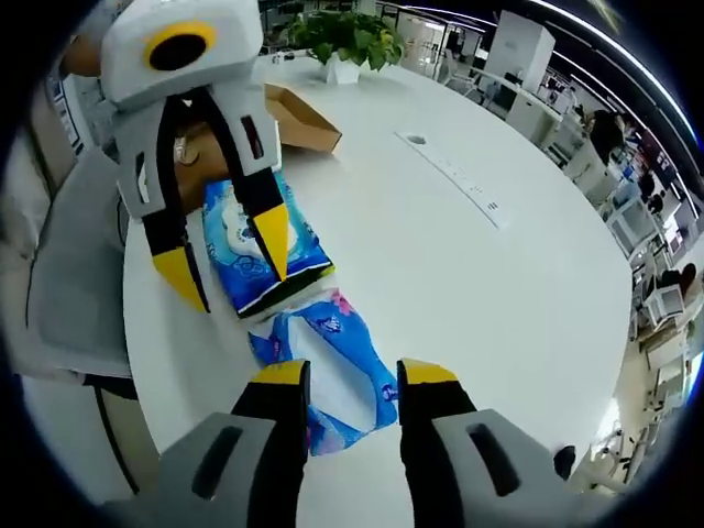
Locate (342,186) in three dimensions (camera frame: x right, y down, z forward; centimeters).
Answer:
(-1.6, -10.9, 33.3)

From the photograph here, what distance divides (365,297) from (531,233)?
1.089 feet

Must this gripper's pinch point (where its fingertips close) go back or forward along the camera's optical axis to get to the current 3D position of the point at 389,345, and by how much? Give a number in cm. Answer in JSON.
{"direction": "forward", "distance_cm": 9.3}

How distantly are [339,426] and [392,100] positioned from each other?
73.9cm

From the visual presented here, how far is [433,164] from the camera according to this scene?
1.280 feet

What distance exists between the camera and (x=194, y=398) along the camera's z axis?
16.7 centimetres

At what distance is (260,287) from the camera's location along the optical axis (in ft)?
0.637

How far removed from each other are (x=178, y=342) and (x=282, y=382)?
0.205m

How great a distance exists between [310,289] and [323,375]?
0.366 ft

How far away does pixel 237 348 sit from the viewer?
20.4cm

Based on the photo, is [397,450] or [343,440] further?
[397,450]

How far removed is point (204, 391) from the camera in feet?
0.572

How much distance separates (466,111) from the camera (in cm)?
61.2

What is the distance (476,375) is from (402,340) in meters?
0.099

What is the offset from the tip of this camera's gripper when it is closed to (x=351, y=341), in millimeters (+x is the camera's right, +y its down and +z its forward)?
(-13, 7, 41)

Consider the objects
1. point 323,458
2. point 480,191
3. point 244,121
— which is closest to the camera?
point 244,121

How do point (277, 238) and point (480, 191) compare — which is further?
point (480, 191)

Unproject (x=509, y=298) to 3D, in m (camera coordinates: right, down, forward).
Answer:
(0.210, 0.052, 0.257)

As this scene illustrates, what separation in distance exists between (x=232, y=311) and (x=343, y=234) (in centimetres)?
16.1

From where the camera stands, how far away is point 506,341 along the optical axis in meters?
0.227

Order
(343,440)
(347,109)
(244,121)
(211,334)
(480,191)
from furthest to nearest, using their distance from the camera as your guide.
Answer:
(347,109) > (480,191) > (211,334) > (343,440) > (244,121)

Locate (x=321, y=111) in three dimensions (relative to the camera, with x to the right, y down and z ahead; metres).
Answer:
(-0.077, -0.361, 0.478)

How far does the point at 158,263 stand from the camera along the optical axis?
93mm

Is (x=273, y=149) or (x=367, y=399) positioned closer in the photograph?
(x=273, y=149)

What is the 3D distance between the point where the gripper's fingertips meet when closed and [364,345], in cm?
4.5

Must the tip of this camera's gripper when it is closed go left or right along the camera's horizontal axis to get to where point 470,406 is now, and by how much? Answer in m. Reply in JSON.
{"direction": "right", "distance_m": 0.030}

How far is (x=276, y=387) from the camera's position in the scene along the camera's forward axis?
0.080 metres
